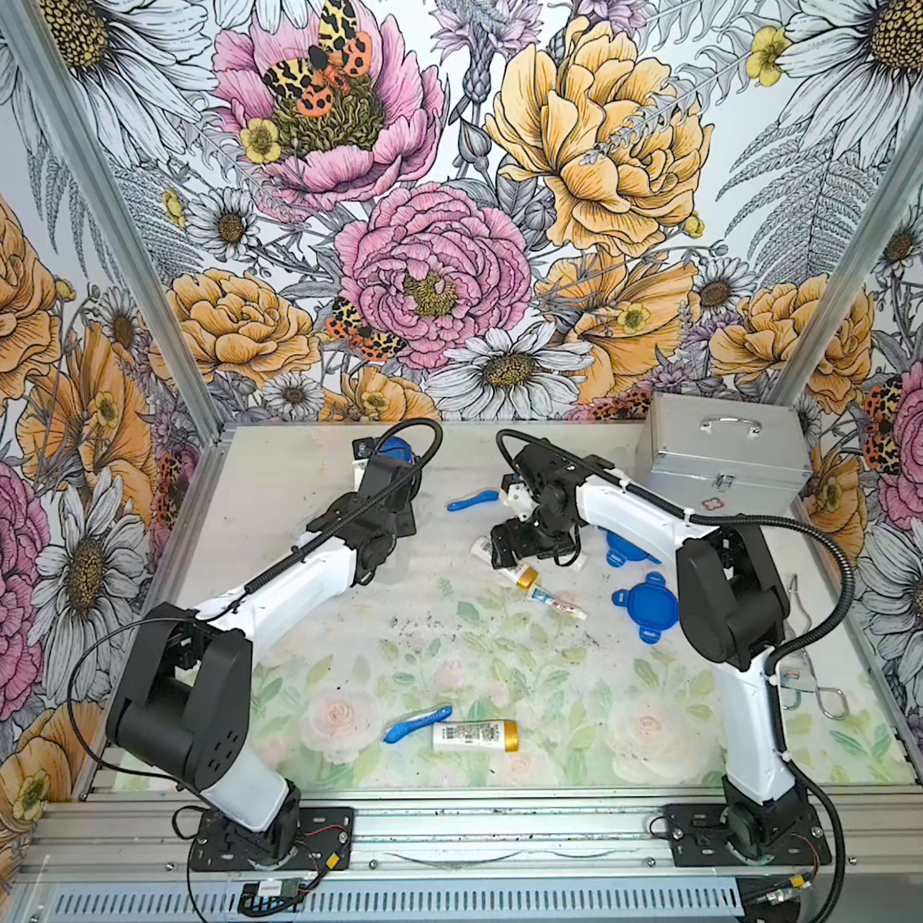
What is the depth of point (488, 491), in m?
1.119
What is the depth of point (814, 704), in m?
0.872
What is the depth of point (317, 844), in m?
0.743
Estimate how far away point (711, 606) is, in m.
0.557
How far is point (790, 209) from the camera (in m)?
0.932
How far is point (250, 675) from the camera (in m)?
0.472
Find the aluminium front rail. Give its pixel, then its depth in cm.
(571, 864), 74.7 cm
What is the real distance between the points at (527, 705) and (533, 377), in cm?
63.1
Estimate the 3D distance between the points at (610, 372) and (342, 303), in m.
0.538
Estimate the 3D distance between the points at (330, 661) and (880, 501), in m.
0.917
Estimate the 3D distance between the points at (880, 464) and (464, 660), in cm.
74.2
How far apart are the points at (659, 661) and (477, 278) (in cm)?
70.1
